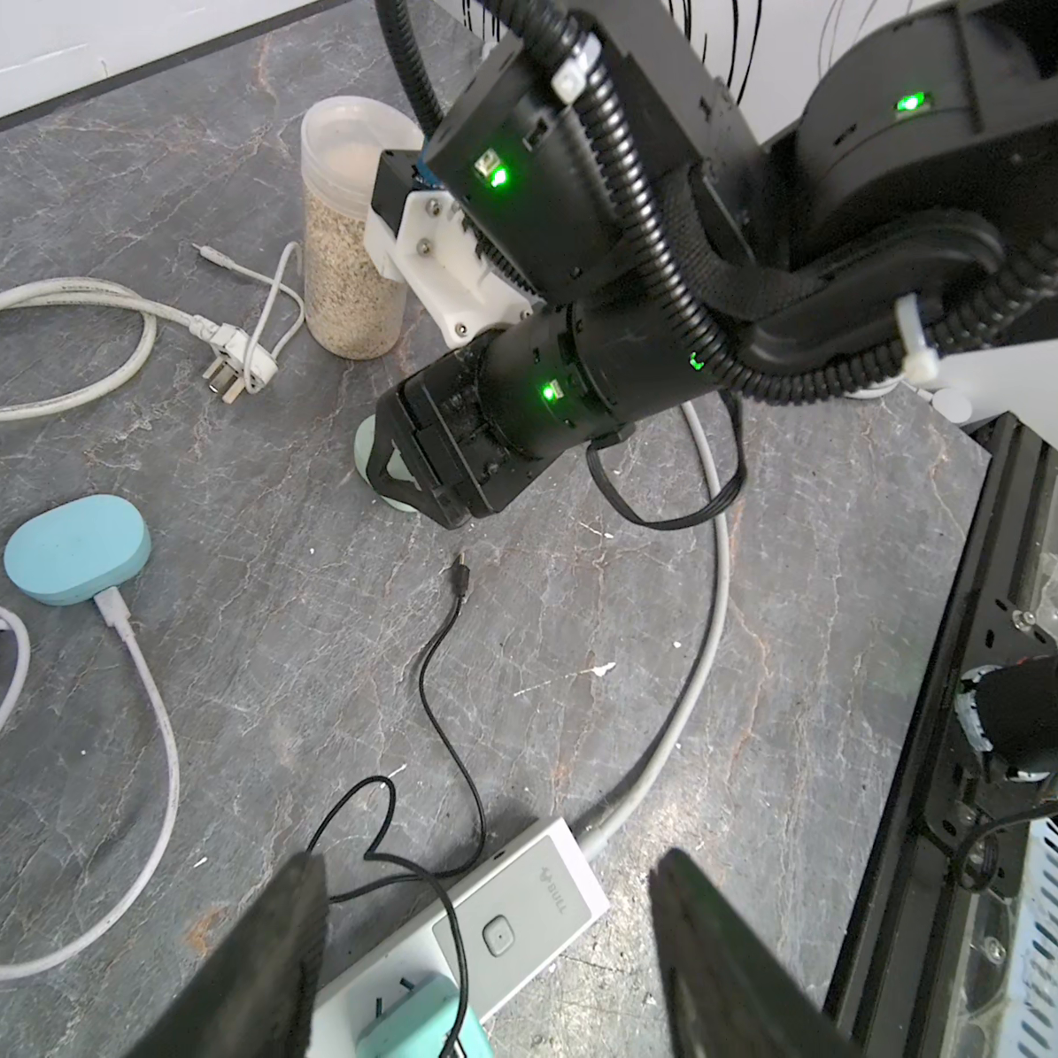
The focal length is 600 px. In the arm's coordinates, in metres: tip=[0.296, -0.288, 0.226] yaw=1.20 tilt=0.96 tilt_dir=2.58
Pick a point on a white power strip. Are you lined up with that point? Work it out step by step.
White power strip: pixel (523, 907)
Going straight down, the gripper lands at: (368, 856)
Error right in the picture ≈ 0.067 m
Error up in the picture ≈ -0.019 m
Picture right, in the arm's axes = (cos(yaw), sin(yaw)) = (cos(1.20), sin(1.20)) = (0.362, 0.932)
Picture up, in the arm's axes = (-sin(yaw), cos(yaw)) = (-0.932, 0.362)
Move = error right × picture right + error up × picture up = 0.067 × (0.362, 0.932) + (-0.019) × (-0.932, 0.362) = (0.042, 0.056) m
Goal = tip + move = (0.296, -0.288) + (0.042, 0.056) = (0.338, -0.232) m
Length of the move = √(0.042² + 0.056²) = 0.070 m
Lined up (within 0.02 m)? 0.070 ≥ 0.02, so no
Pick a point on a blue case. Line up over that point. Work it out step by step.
Blue case: pixel (77, 547)
Going straight down, the gripper lands at: (368, 856)
Error right in the picture ≈ -0.150 m
Error up in the picture ≈ 0.124 m
Picture right, in the arm's axes = (cos(yaw), sin(yaw)) = (cos(1.20), sin(1.20)) = (0.362, 0.932)
Picture up, in the arm's axes = (-sin(yaw), cos(yaw)) = (-0.932, 0.362)
Move = error right × picture right + error up × picture up = -0.150 × (0.362, 0.932) + 0.124 × (-0.932, 0.362) = (-0.170, -0.095) m
Goal = tip + move = (0.296, -0.288) + (-0.170, -0.095) = (0.126, -0.383) m
Length of the move = √((-0.170)² + (-0.095)²) = 0.195 m
Already lined up (within 0.02 m)? 0.195 ≥ 0.02, so no
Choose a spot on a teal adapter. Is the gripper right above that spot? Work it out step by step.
Teal adapter: pixel (425, 1016)
Going straight down, the gripper lands at: (368, 856)
Error right in the picture ≈ 0.023 m
Error up in the picture ≈ -0.052 m
Picture right, in the arm's axes = (cos(yaw), sin(yaw)) = (cos(1.20), sin(1.20)) = (0.362, 0.932)
Picture up, in the arm's axes = (-sin(yaw), cos(yaw)) = (-0.932, 0.362)
Move = error right × picture right + error up × picture up = 0.023 × (0.362, 0.932) + (-0.052) × (-0.932, 0.362) = (0.057, 0.003) m
Goal = tip + move = (0.296, -0.288) + (0.057, 0.003) = (0.353, -0.285) m
Length of the move = √(0.057² + 0.003²) = 0.057 m
Lined up (within 0.02 m)? 0.057 ≥ 0.02, so no
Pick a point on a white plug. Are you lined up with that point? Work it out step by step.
White plug: pixel (235, 359)
Going straight down, the gripper lands at: (368, 856)
Error right in the picture ≈ -0.100 m
Error up in the picture ≈ 0.243 m
Picture right, in the arm's axes = (cos(yaw), sin(yaw)) = (cos(1.20), sin(1.20)) = (0.362, 0.932)
Picture up, in the arm's axes = (-sin(yaw), cos(yaw)) = (-0.932, 0.362)
Move = error right × picture right + error up × picture up = -0.100 × (0.362, 0.932) + 0.243 × (-0.932, 0.362) = (-0.263, -0.005) m
Goal = tip + move = (0.296, -0.288) + (-0.263, -0.005) = (0.033, -0.293) m
Length of the move = √((-0.263)² + (-0.005)²) = 0.263 m
Lined up (within 0.02 m)? 0.263 ≥ 0.02, so no
